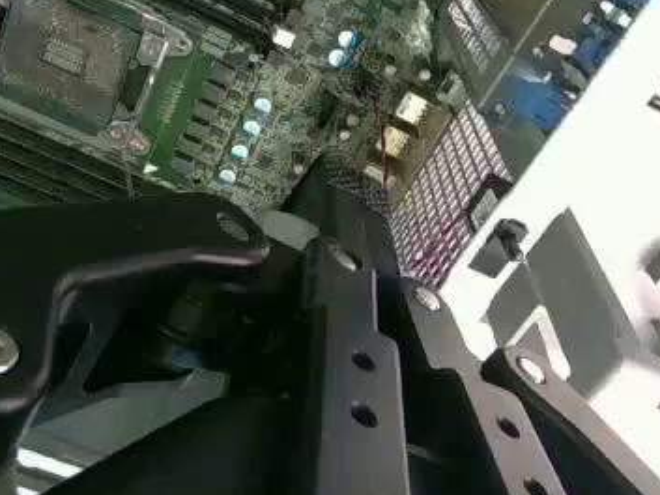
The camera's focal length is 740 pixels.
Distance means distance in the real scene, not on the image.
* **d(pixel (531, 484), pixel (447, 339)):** 35 mm
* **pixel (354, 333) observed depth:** 101 mm
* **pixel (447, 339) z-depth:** 122 mm
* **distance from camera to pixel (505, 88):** 235 mm
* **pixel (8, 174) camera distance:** 369 mm
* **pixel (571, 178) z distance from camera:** 206 mm
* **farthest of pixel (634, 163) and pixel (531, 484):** pixel (634, 163)
